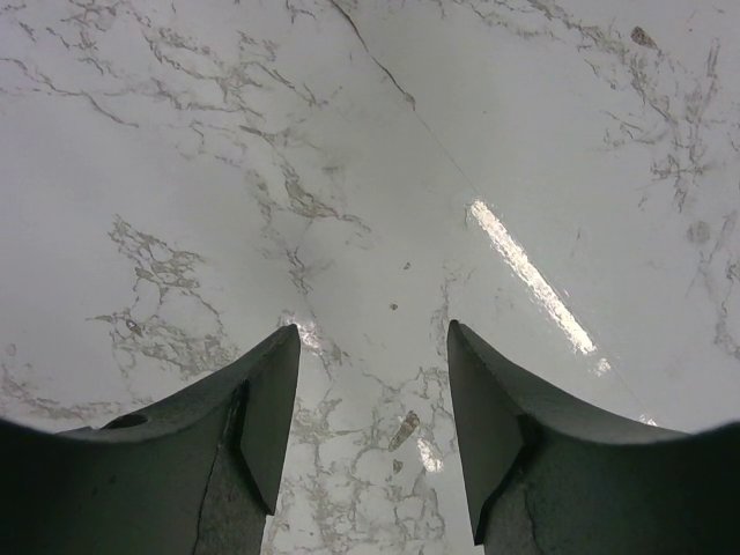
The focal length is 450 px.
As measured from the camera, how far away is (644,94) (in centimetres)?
23.0

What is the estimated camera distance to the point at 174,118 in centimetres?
22.0

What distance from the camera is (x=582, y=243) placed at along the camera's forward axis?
0.24 m

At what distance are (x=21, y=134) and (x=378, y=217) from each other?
0.18 m

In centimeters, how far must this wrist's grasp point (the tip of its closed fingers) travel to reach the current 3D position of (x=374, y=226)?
9.6

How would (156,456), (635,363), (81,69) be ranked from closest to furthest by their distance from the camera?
(156,456)
(81,69)
(635,363)

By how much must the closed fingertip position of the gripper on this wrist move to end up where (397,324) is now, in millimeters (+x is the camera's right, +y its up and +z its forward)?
(13, -6, 93)

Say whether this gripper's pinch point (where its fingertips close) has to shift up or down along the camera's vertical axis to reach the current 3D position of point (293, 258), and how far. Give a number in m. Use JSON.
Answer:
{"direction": "up", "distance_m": 0.029}

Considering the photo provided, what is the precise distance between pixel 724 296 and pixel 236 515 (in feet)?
0.91

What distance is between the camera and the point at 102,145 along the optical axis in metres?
0.22

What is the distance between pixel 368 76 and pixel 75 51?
0.14 metres

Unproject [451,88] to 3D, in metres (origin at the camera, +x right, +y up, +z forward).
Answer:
(0.037, 0.095, 0.225)

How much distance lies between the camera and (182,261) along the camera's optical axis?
231 millimetres

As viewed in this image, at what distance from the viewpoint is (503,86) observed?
226 mm

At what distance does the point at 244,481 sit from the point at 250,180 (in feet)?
0.55

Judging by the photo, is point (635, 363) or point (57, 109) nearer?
point (57, 109)

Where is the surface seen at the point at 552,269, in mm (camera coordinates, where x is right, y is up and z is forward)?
(94, 5, 242)

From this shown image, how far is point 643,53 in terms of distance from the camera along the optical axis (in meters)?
0.23

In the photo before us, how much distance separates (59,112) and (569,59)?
252 millimetres

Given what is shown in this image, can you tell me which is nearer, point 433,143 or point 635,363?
point 433,143

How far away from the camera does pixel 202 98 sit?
0.719 feet

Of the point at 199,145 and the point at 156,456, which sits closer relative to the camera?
the point at 156,456

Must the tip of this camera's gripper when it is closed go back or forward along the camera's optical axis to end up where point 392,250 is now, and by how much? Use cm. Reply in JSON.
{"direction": "forward", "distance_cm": 8.7}

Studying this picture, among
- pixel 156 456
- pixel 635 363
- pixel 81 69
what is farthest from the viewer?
pixel 635 363

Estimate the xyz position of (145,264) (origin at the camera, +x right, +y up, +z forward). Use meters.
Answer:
(-0.118, 0.008, 0.230)

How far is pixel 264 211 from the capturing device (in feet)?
0.75

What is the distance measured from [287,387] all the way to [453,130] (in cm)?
15.8
